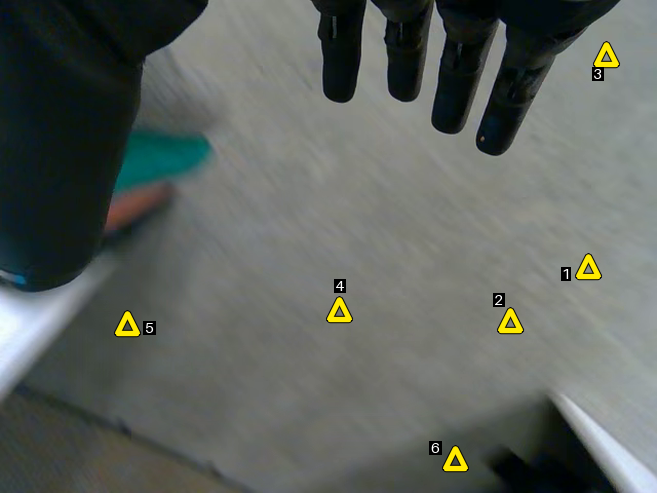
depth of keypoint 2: 83.9 cm
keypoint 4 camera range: 81.6 cm
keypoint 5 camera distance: 81.6 cm
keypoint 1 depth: 79.1 cm
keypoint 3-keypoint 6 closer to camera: keypoint 3
